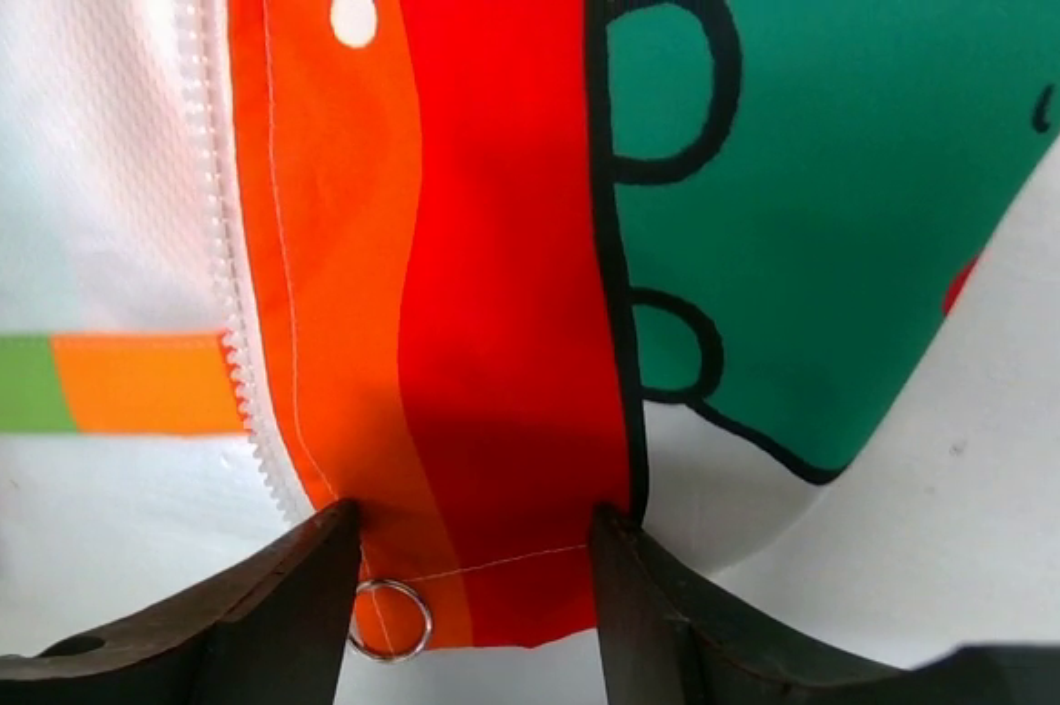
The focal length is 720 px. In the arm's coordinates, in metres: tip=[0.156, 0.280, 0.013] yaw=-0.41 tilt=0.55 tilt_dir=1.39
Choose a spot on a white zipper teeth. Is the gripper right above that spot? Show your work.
White zipper teeth: pixel (255, 400)
Spot straight below the gripper: (471, 522)
Offset right in the image ≈ -0.043 m
Offset up in the image ≈ 0.026 m
Image right, in the arm's axes = (cos(yaw), sin(yaw)) = (cos(-0.41), sin(-0.41)) = (0.917, -0.399)
Image up, in the arm's axes = (-sin(yaw), cos(yaw)) = (0.399, 0.917)
Move = offset right × image right + offset up × image up = -0.043 × (0.917, -0.399) + 0.026 × (0.399, 0.917) = (-0.029, 0.041) m
Target = tip + move = (0.156, 0.280) + (-0.029, 0.041) = (0.127, 0.321) m
Distance to move = √((-0.029)² + 0.041²) = 0.050 m
Lined up (within 0.02 m)? 0.050 ≥ 0.02, so no
